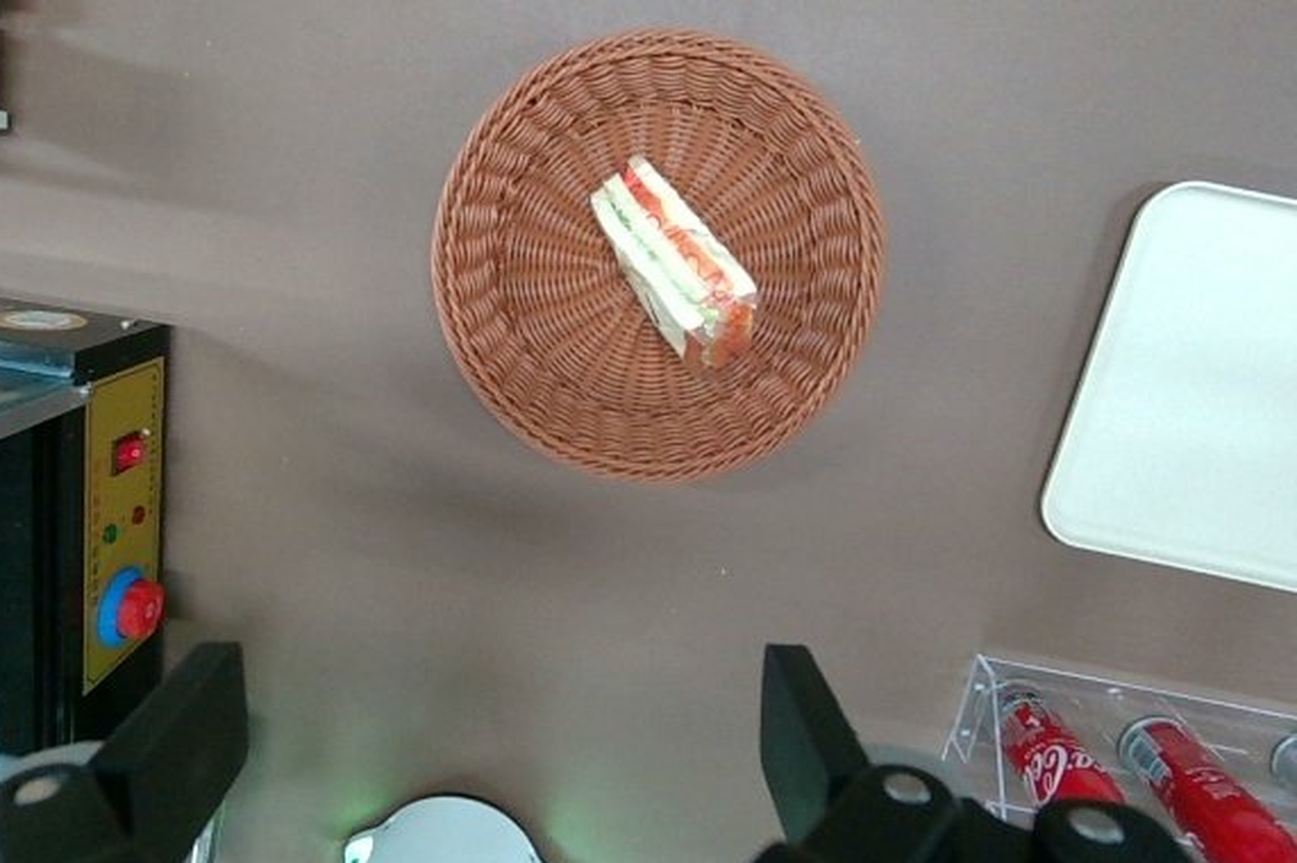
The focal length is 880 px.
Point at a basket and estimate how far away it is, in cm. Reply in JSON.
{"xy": [557, 346], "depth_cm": 63.2}
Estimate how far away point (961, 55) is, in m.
0.583
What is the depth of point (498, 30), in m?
0.602
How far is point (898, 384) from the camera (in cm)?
63.3
